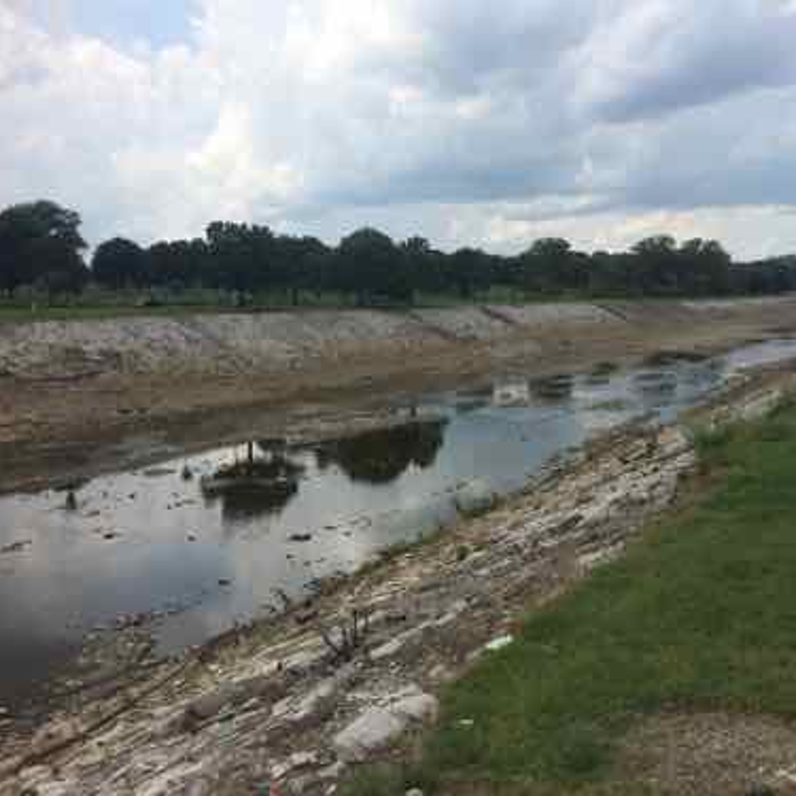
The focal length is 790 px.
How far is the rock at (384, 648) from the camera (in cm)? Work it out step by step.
Endpoints: (371, 659), (402, 641)
Physical size ≈ 40.7 cm
Size in pixels = sqrt((402 - 371)^2 + (659 - 641)^2) = 36 px
Distance from the camera = focal length * physical size / size in pixels = 790 * 40.7 / 36 = 893.1 cm
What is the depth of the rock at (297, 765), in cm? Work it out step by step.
Endpoints: (270, 772), (317, 753)
Physical size ≈ 43.7 cm
Size in pixels = sqrt((317 - 270)^2 + (772 - 753)^2) = 51 px
Distance from the camera = focal length * physical size / size in pixels = 790 * 43.7 / 51 = 676.9 cm
